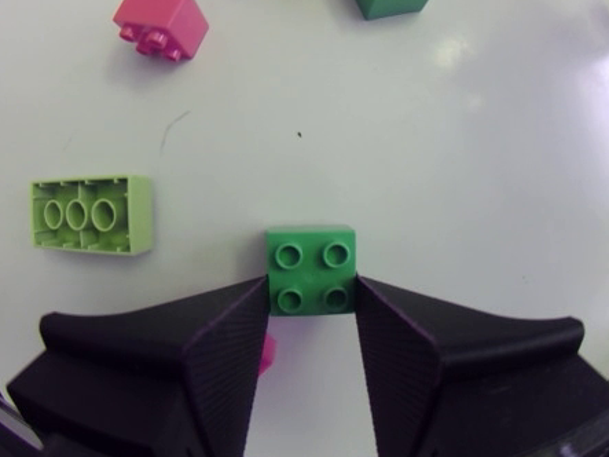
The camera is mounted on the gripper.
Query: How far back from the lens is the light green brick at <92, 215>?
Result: 0.107m
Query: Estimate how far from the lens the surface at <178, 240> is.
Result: 0.129m
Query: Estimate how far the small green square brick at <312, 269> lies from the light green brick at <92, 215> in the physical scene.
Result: 0.091m
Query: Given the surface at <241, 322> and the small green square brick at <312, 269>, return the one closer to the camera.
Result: The surface at <241, 322>
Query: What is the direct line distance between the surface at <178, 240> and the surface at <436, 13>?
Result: 0.165m
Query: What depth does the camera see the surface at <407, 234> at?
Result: 0.130m
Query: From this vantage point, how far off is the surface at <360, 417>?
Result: 0.140m
